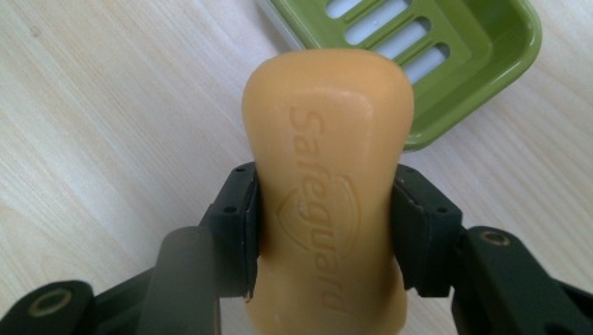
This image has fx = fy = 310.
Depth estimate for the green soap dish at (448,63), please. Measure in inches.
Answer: 6.4 inches
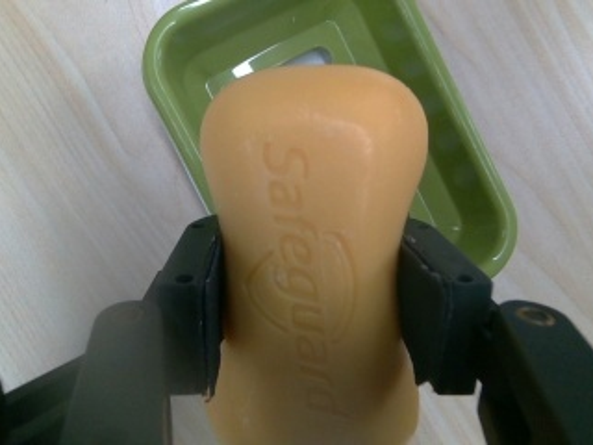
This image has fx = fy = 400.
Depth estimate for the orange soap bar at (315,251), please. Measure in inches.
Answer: 2.8 inches
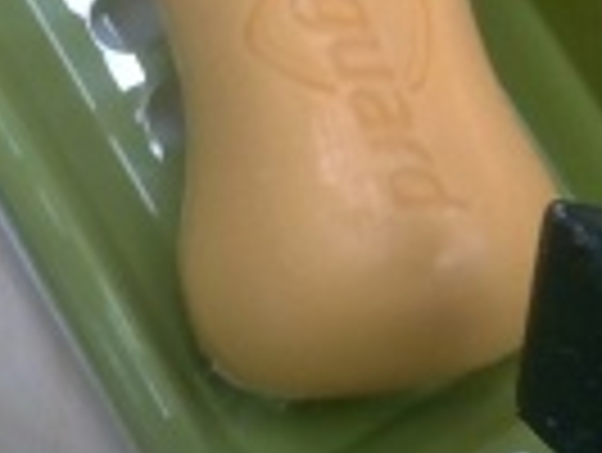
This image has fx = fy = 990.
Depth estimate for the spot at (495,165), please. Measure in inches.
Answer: 5.1 inches
